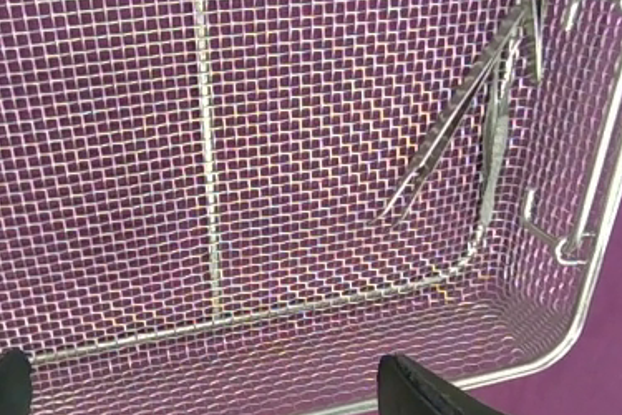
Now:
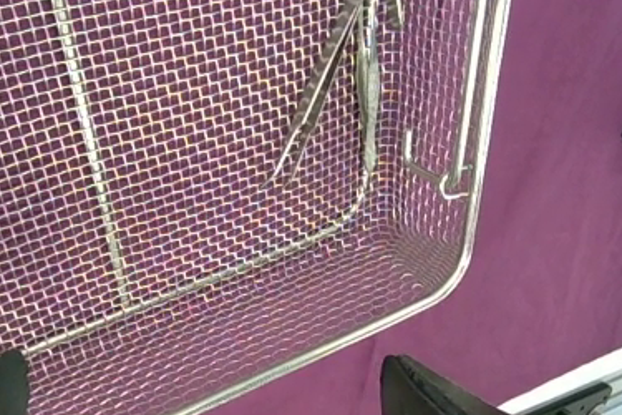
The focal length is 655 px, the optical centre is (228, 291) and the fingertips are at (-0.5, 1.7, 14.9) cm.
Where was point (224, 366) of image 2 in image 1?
[301, 393]
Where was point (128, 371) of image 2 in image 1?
[207, 380]
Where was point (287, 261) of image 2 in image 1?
[385, 303]
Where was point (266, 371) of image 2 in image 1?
[342, 405]
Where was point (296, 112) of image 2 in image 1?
[415, 154]
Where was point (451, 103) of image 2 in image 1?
[582, 166]
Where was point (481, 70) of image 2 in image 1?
[618, 134]
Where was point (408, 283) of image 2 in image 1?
[509, 346]
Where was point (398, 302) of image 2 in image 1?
[494, 364]
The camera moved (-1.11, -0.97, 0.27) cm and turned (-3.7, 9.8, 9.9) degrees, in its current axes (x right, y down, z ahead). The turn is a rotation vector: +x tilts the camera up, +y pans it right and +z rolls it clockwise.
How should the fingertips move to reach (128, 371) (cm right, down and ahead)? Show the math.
In image 1: (207, 380)
Lens distortion: small
With the camera's turn undone = (207, 380) rotated by (3.7, -9.8, -9.9) degrees = (106, 351)
Shift in x = 106 - 128 = -22 px
Pixels from centre = 106 - 228 = -122 px
Depth = (focal length * move right - pixels from centre * move ahead) / shift = (655 * (-1.11) - (-122) * 0.27) / (-22) = (-727.05 - (-32.94)) / (-22) = -694.11 / (-22) = 31.6 cm
Right of the camera = (x - centre x) * depth / focal length = (128 - 228) * 31.6 / 655 = -4.8 cm
Down from the camera = (y - centre y) * depth / focal length = (371 - 291) * 31.6 / 655 = 3.9 cm
From the fingertips = (right, down, depth) - fingertips = (-4.8, 3.9, 31.6) - (-0.5, 1.7, 14.9) = (-4.3, 2.2, 16.7) cm
Between the fingers? no
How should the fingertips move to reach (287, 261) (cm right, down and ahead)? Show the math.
In image 1: (385, 303)
Lens distortion: small
With the camera's turn undone = (385, 303) rotated by (3.7, -9.8, -9.9) degrees = (267, 244)
Shift in x = 267 - 287 = -20 px
Pixels from centre = 267 - 228 = 39 px
Depth = (focal length * move right - pixels from centre * move ahead) / shift = (655 * (-1.11) - 39 * 0.27) / (-20) = (-727.05 - 10.53) / (-20) = -737.58 / (-20) = 36.9 cm
Right of the camera = (x - centre x) * depth / focal length = (287 - 228) * 36.9 / 655 = 3.3 cm
Down from the camera = (y - centre y) * depth / focal length = (261 - 291) * 36.9 / 655 = -1.7 cm
From the fingertips = (right, down, depth) - fingertips = (3.3, -1.7, 36.9) - (-0.5, 1.7, 14.9) = (3.8, -3.4, 22.0) cm
Between the fingers? no
